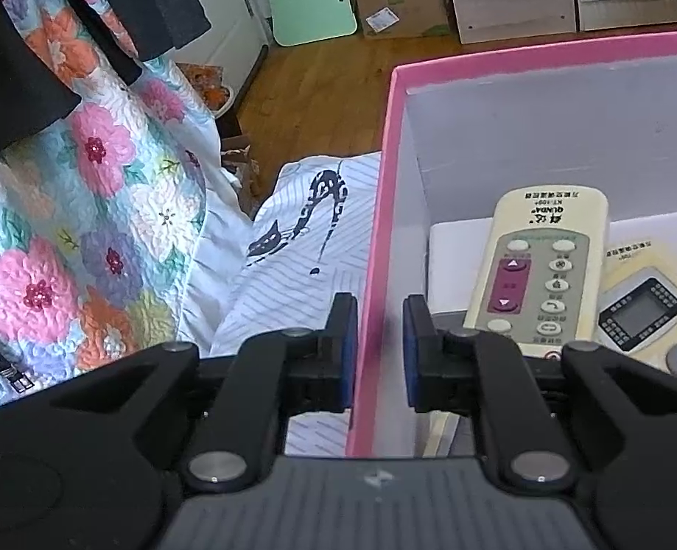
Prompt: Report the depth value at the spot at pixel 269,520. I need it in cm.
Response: 6 cm

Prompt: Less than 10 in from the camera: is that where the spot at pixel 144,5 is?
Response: No

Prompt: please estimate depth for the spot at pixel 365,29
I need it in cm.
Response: 209 cm

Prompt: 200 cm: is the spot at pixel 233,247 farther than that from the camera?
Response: No

